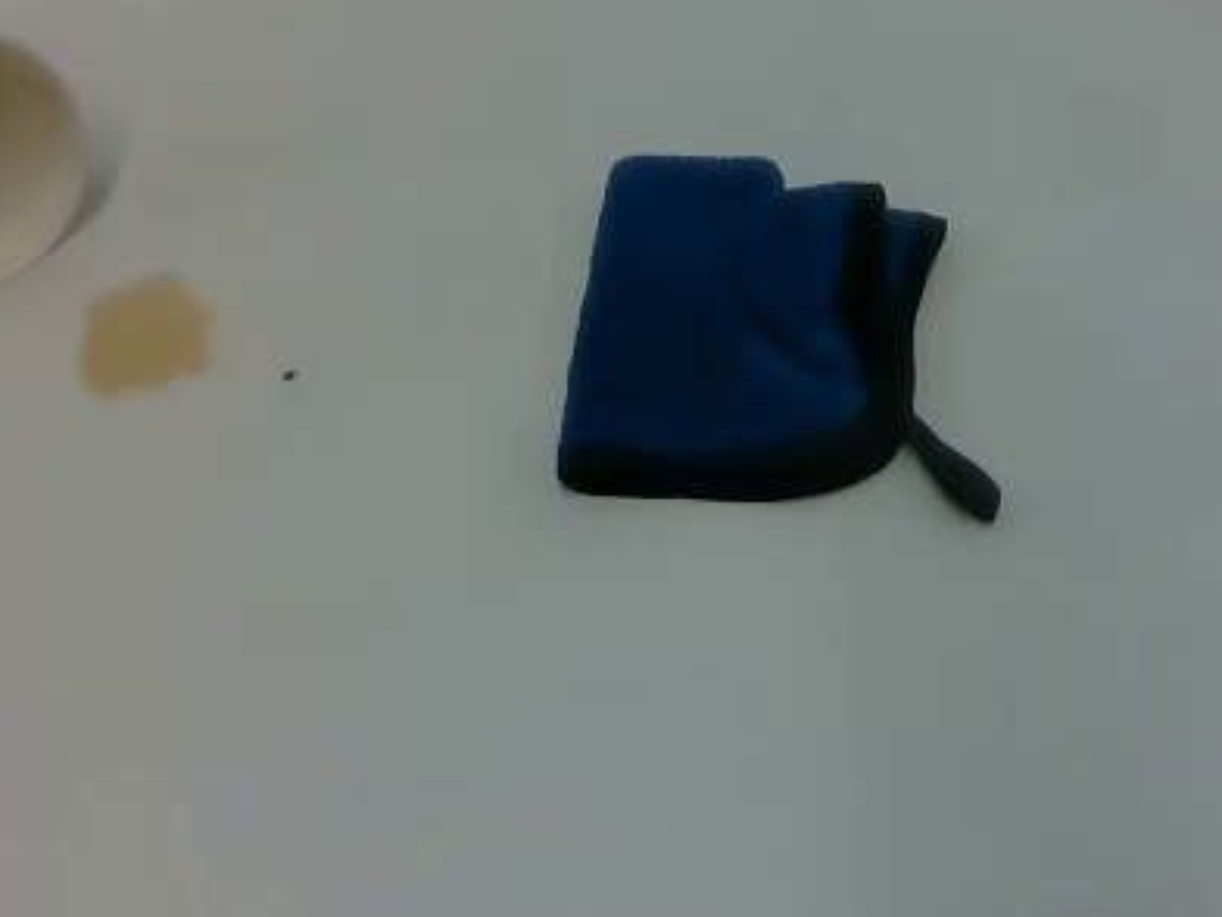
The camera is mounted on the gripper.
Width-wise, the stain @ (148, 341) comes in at 3.8 cm.
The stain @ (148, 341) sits 59.9 cm from the camera.
